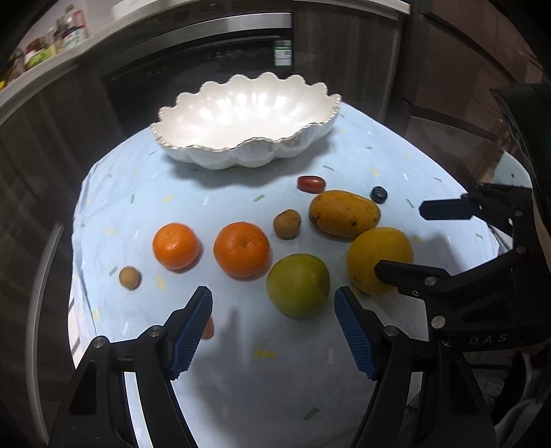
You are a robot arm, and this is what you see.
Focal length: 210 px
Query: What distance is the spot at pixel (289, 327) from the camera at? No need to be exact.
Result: 16 cm.
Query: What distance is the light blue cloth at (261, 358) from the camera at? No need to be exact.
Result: 14 cm.
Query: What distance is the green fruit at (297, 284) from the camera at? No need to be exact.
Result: 14 cm.
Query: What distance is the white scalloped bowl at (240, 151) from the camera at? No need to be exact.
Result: 20 cm.
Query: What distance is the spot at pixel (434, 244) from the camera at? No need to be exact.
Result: 19 cm.
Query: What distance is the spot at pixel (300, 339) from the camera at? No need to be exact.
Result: 15 cm.
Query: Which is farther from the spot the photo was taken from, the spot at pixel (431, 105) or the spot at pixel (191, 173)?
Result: The spot at pixel (431, 105).
